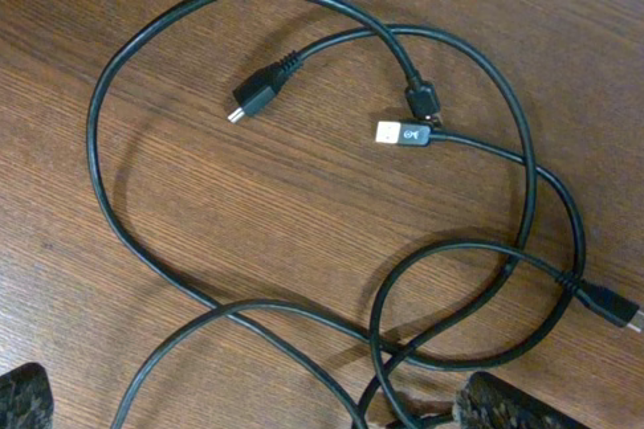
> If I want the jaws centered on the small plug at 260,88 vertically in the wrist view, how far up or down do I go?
0.043 metres up
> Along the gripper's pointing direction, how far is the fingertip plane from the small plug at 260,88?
0.180 metres
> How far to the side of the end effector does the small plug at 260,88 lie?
0.003 metres to the left
